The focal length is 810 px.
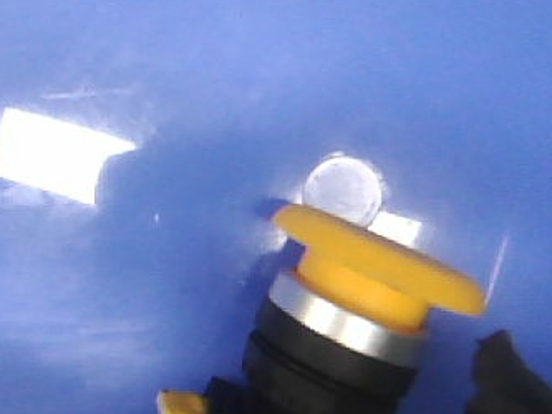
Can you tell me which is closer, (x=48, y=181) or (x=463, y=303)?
(x=463, y=303)

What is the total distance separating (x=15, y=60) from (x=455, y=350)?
10.8cm

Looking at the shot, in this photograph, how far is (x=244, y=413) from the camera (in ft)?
0.486

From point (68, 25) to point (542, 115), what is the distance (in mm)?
97

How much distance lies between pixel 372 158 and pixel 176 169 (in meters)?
0.040

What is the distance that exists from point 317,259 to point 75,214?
53 mm

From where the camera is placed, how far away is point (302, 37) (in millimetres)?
168

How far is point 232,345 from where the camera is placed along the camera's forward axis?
6.60 inches

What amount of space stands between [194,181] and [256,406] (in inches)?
1.89

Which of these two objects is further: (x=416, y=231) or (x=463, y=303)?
(x=416, y=231)

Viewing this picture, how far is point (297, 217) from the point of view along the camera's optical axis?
147 mm

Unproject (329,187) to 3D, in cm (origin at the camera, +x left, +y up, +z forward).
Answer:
(-1.1, 0.4, 16.8)

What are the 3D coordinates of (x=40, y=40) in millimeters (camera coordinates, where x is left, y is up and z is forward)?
(48, 34, 164)

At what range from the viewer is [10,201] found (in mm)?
163

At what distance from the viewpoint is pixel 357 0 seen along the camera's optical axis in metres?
0.169

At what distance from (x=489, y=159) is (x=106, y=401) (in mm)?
92

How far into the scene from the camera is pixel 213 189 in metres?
0.167

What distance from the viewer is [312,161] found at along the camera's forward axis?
0.169 m

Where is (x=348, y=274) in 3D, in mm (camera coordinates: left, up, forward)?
(-12, -11, 141)

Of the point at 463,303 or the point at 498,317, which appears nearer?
the point at 463,303

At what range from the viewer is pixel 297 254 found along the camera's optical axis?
16.9 cm
